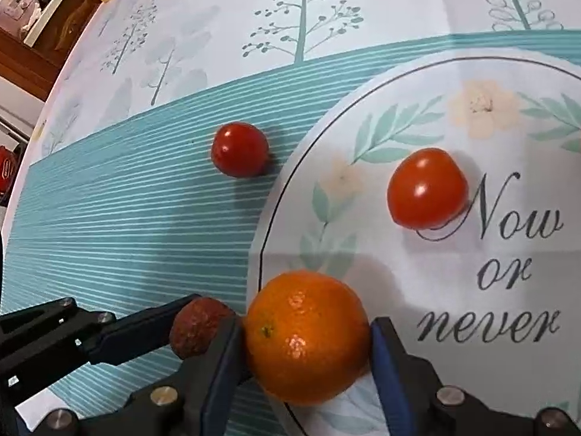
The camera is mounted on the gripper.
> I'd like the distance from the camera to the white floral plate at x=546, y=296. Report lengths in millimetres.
104 millimetres.
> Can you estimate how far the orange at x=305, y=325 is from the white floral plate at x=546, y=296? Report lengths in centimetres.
8.4 centimetres.
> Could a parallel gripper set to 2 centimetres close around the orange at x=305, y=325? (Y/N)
N.
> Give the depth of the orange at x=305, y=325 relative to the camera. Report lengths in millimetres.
105 millimetres.
